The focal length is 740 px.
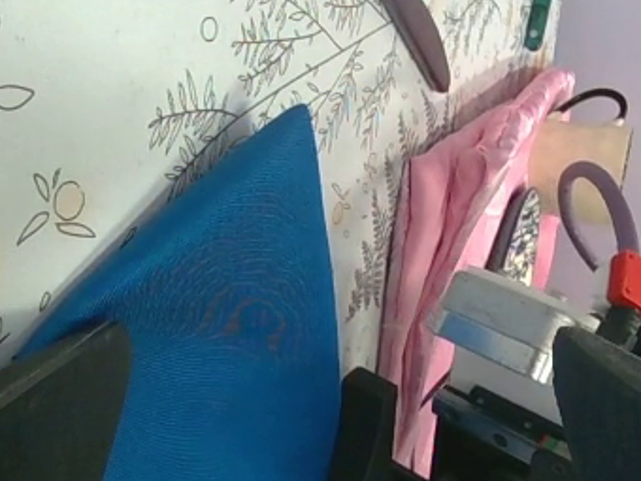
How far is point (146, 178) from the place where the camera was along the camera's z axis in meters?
0.157

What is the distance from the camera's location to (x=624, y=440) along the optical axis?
10.9 cm

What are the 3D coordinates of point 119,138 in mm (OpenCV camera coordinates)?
(-39, -20, 147)

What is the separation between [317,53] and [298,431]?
125 millimetres

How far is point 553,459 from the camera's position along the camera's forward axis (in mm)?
252

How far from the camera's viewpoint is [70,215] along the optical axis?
0.138 m

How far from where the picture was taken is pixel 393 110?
29.9cm

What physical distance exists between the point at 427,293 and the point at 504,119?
0.347ft

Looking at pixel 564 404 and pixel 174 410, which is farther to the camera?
pixel 174 410

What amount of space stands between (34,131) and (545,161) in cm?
56.6

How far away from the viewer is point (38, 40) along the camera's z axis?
123mm

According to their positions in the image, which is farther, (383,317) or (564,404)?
(383,317)

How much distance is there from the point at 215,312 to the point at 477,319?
3.55 inches

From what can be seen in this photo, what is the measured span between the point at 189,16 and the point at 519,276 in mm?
550

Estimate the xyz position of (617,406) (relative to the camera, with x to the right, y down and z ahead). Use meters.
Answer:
(0.046, 0.026, 0.112)

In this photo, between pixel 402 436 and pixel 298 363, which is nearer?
pixel 298 363

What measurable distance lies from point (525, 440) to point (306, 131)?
145 millimetres

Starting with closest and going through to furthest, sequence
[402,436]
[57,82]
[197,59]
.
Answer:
1. [57,82]
2. [197,59]
3. [402,436]

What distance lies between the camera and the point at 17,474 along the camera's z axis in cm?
10.4

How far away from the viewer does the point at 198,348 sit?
184mm

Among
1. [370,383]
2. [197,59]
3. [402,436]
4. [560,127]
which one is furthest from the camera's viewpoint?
[560,127]

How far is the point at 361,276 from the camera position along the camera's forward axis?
300 millimetres

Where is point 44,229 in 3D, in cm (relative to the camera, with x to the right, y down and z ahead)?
(-4.9, -0.2, 13.3)
